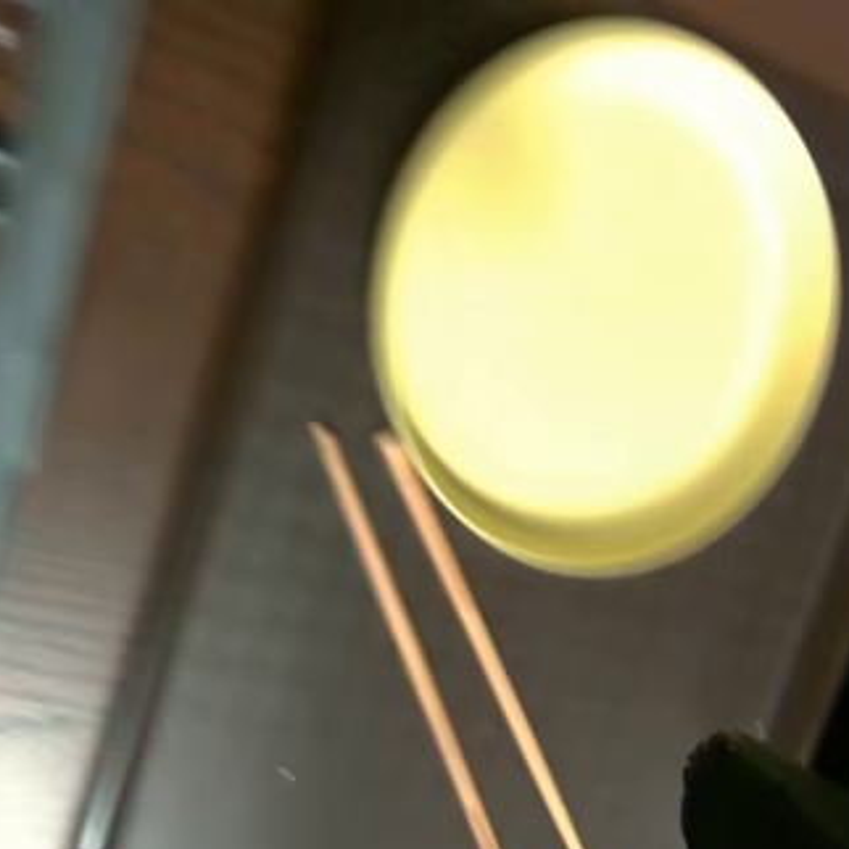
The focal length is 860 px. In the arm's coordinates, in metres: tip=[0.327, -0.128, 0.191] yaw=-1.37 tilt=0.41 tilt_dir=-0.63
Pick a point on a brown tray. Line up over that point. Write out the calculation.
Brown tray: pixel (275, 834)
Going straight down, the gripper lands at: (113, 473)
Error right in the picture ≈ 0.056 m
Error up in the picture ≈ -0.142 m
Picture right, in the arm's axes = (cos(yaw), sin(yaw)) = (cos(-1.37), sin(-1.37)) = (0.199, -0.980)
Picture up, in the arm's axes = (-sin(yaw), cos(yaw)) = (0.980, 0.199)
Move = error right × picture right + error up × picture up = 0.056 × (0.199, -0.980) + (-0.142) × (0.980, 0.199) = (-0.128, -0.083) m
New position = tip + move = (0.327, -0.128) + (-0.128, -0.083) = (0.199, -0.211) m
Distance to move = √((-0.128)² + (-0.083)²) = 0.153 m
Lined up before the move (within 0.02 m)? 0.153 ≥ 0.02, so no
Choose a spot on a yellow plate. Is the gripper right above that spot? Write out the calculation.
Yellow plate: pixel (607, 275)
Going straight down, the gripper lands at: (113, 473)
Error right in the picture ≈ 0.181 m
Error up in the picture ≈ 0.068 m
Picture right, in the arm's axes = (cos(yaw), sin(yaw)) = (cos(-1.37), sin(-1.37)) = (0.199, -0.980)
Picture up, in the arm's axes = (-sin(yaw), cos(yaw)) = (0.980, 0.199)
Move = error right × picture right + error up × picture up = 0.181 × (0.199, -0.980) + 0.068 × (0.980, 0.199) = (0.103, -0.164) m
New position = tip + move = (0.327, -0.128) + (0.103, -0.164) = (0.430, -0.292) m
Distance to move = √(0.103² + (-0.164)²) = 0.194 m
Lined up (within 0.02 m)? 0.194 ≥ 0.02, so no
